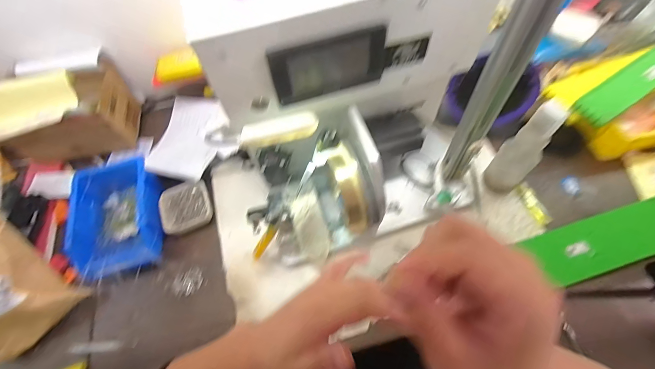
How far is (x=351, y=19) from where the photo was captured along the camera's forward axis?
0.335 m

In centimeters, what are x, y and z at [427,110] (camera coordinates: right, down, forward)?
(18.0, -13.5, 58.5)

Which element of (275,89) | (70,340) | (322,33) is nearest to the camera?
(322,33)

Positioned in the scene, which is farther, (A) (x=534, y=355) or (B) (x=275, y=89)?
(B) (x=275, y=89)

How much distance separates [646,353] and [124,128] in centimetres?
160.4

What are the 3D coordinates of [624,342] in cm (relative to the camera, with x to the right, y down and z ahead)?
(99.2, 52.6, 109.8)

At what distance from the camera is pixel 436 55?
416 mm

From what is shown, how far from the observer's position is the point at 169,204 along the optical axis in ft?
1.923

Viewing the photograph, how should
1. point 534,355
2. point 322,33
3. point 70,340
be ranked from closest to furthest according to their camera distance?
point 534,355, point 322,33, point 70,340

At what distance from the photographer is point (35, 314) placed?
1.596ft

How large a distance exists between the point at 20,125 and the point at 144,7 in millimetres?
298

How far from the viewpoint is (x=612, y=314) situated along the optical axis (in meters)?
1.130

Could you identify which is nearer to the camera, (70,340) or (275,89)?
(275,89)

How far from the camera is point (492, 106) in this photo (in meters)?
0.411

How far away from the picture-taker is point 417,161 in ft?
1.961

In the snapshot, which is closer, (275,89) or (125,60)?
(275,89)

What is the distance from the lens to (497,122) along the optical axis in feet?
1.943

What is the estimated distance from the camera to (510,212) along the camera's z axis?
56.4 centimetres

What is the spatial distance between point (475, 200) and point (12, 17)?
108.5cm

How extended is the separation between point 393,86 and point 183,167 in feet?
1.455

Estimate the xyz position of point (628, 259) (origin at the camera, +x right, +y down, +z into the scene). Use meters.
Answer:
(0.460, 0.113, 0.499)

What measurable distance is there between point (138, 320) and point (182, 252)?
11.6 centimetres

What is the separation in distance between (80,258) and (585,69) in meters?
0.929
